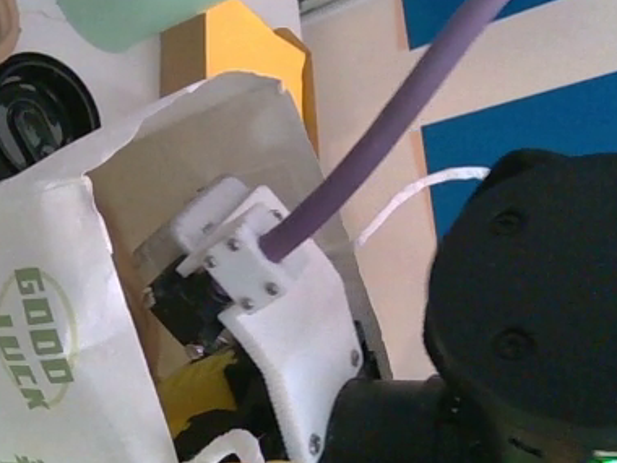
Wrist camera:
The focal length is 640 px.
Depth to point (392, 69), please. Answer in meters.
0.918 m

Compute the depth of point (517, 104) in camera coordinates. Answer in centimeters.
83.2 cm

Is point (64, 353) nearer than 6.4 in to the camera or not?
Yes

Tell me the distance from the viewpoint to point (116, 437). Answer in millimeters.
131 mm

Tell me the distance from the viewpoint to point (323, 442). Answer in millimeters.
184 mm

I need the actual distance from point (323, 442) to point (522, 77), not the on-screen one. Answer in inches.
29.3 in

